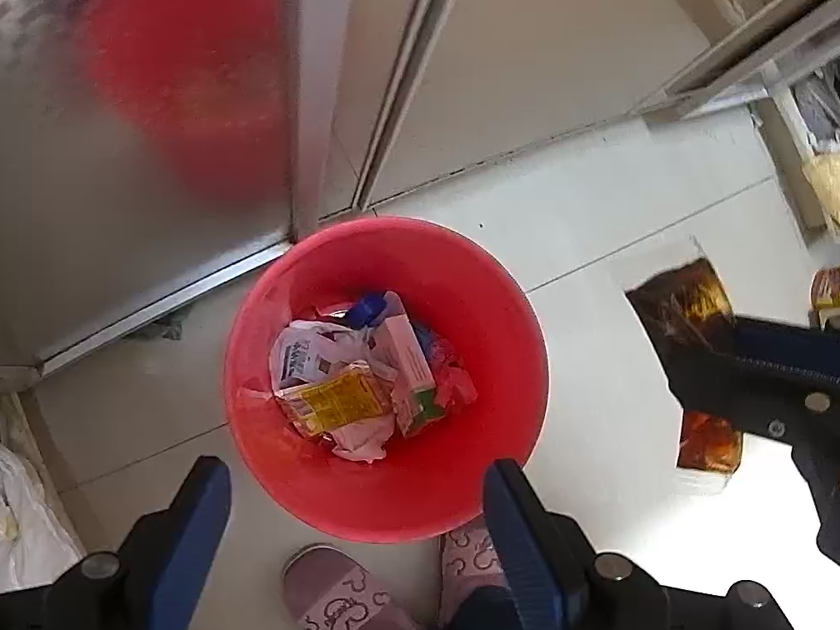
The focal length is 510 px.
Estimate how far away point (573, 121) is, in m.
0.511
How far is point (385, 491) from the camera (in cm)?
41.2
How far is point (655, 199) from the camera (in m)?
0.608
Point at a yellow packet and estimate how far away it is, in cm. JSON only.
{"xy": [347, 398], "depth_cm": 46.2}
